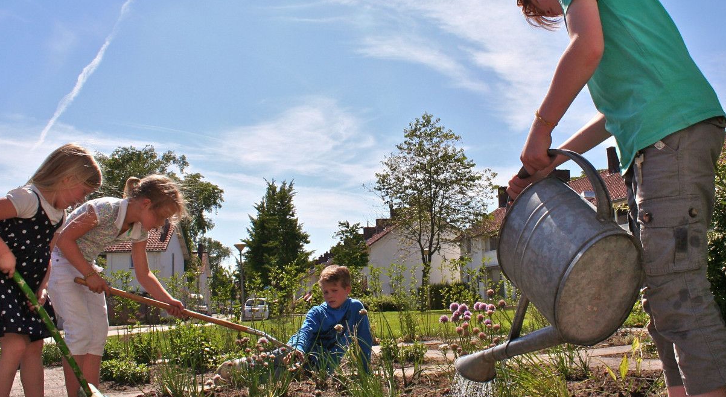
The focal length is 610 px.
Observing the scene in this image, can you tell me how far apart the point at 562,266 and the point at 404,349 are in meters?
2.71

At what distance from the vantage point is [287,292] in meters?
5.76

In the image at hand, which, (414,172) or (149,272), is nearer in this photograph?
(149,272)

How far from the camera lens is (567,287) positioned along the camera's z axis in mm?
1490

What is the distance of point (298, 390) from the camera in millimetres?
3272

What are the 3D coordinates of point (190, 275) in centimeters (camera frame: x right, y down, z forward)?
(-181, 81, 633)

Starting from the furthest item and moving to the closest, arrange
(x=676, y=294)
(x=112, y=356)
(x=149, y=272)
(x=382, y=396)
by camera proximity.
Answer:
(x=112, y=356), (x=149, y=272), (x=382, y=396), (x=676, y=294)

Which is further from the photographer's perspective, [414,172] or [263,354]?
[414,172]

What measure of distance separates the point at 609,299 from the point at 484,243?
43.1m

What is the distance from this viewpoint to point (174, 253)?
4106 centimetres

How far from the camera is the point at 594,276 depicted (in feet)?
4.92

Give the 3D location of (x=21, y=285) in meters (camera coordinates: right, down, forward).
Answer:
(-1.45, 0.37, 2.56)

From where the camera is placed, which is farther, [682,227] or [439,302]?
[439,302]

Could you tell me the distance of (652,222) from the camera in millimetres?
1549

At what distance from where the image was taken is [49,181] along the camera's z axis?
3011mm

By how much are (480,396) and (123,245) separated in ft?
115

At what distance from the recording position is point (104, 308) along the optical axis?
11.0 feet

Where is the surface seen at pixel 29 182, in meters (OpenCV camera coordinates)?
(-1.70, -0.08, 3.07)

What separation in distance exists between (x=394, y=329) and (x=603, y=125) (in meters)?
6.95

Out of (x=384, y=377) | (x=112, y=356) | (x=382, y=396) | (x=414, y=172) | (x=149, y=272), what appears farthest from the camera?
(x=414, y=172)

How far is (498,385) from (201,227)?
143 feet

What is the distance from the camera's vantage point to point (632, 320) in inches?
280

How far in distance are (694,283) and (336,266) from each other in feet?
9.34
